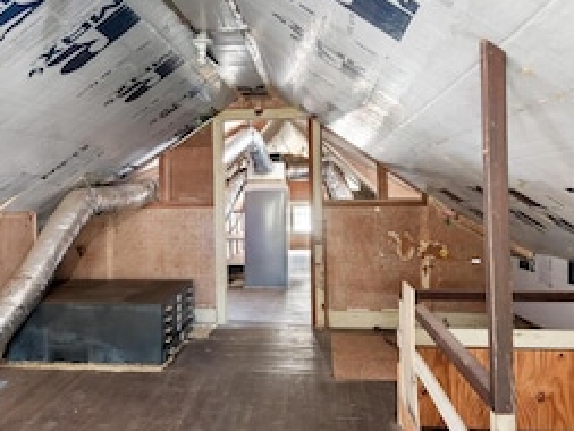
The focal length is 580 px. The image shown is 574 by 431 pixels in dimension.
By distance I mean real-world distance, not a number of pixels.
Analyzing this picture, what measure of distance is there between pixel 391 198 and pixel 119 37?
402 centimetres

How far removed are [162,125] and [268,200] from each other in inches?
171

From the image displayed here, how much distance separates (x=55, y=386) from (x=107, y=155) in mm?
2062

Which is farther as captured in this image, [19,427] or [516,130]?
[19,427]

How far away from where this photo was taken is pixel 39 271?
4696 mm

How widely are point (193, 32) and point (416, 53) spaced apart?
2.12 metres

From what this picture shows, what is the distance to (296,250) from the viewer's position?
13.4 meters

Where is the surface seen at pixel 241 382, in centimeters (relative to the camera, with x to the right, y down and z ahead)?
(-40, 133, 465)

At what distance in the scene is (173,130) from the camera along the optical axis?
19.6 ft

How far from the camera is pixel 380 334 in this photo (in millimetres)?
6230

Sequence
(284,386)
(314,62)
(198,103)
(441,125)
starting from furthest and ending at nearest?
(198,103) > (284,386) > (314,62) > (441,125)

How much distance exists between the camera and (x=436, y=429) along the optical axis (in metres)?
3.81

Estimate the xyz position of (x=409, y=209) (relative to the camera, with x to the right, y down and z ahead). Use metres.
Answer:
(1.24, -0.07, 6.39)

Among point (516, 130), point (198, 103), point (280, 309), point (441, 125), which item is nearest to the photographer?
point (516, 130)

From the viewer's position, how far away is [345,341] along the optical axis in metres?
5.91

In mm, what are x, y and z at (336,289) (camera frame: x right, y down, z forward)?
(488, 797, 6441)

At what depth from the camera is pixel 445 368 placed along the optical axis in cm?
383

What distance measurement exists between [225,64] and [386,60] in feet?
8.16

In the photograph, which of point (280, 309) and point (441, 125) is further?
point (280, 309)

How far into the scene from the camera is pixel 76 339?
4.91 metres

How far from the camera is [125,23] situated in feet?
10.4

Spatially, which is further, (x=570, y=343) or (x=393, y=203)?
(x=393, y=203)

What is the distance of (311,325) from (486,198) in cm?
479
